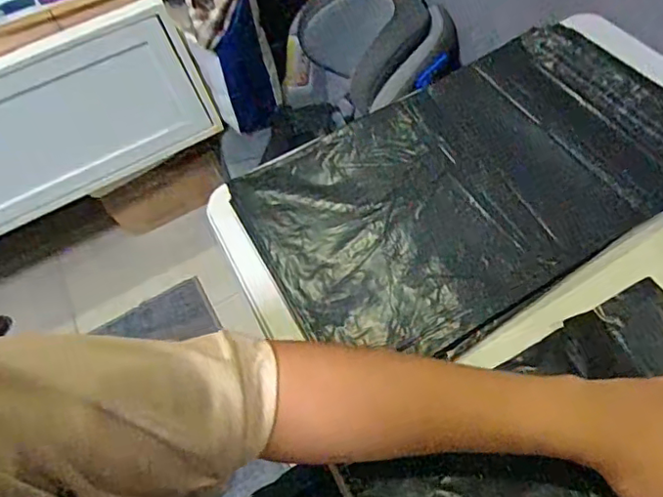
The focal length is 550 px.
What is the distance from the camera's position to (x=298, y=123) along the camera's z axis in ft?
4.736

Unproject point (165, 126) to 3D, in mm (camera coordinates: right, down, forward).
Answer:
(-392, -296, 1376)

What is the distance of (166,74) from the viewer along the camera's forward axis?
1286 millimetres

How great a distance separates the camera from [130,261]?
68.79 inches

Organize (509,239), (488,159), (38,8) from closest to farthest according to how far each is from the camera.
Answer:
(509,239)
(488,159)
(38,8)

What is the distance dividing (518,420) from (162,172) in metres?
1.429

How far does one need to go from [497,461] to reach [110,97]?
1206 millimetres

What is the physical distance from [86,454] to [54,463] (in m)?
0.016

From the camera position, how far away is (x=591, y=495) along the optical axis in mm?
376

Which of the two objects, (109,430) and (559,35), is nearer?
(109,430)

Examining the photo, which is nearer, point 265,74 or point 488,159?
point 488,159

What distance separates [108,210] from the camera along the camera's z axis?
5.535 feet

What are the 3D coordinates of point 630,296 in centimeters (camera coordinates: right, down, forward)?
(28.2, 4.5, 48.6)

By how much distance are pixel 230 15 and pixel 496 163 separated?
763 millimetres

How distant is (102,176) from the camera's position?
1388mm

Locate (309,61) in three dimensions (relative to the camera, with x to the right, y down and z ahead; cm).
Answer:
(-5.0, -46.2, 135.2)

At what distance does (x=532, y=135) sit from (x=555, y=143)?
0.092 ft

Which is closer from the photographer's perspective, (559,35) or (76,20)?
(559,35)

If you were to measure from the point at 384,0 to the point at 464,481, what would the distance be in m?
1.050

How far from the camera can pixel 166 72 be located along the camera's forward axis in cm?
128.2

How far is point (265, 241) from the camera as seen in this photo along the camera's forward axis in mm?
587

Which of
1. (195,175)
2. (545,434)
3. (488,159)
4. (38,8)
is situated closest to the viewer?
(545,434)

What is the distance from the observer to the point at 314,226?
590mm
